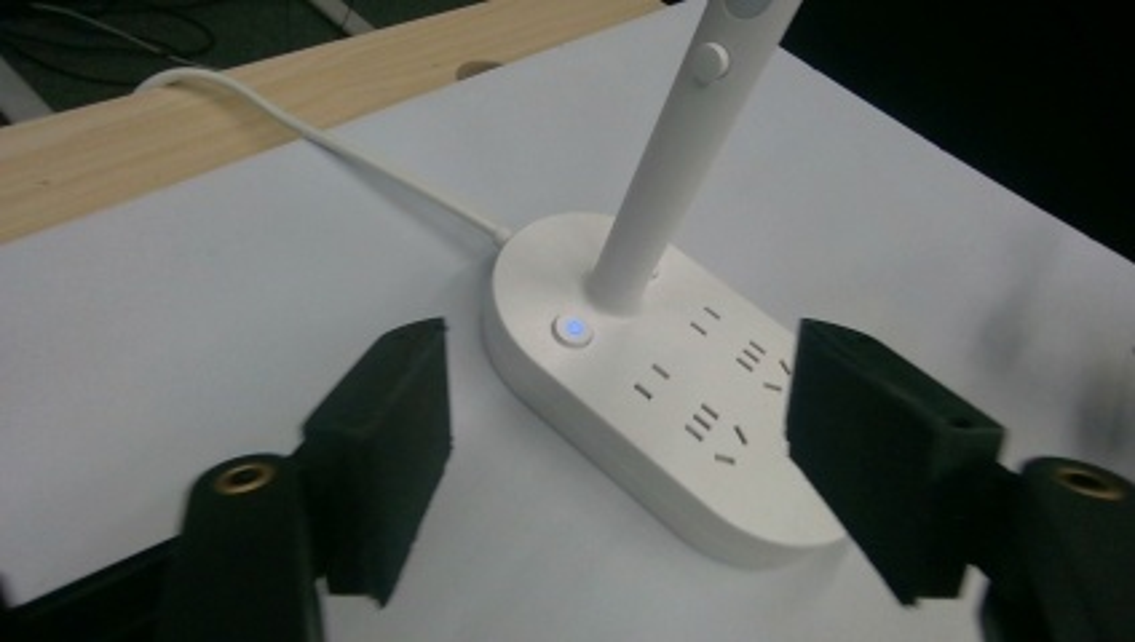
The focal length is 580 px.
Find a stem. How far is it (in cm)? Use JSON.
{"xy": [670, 172], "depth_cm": 18.4}
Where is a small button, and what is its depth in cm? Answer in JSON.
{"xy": [574, 327], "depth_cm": 22.9}
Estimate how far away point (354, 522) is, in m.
0.07
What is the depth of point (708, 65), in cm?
15.4
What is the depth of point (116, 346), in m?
0.21
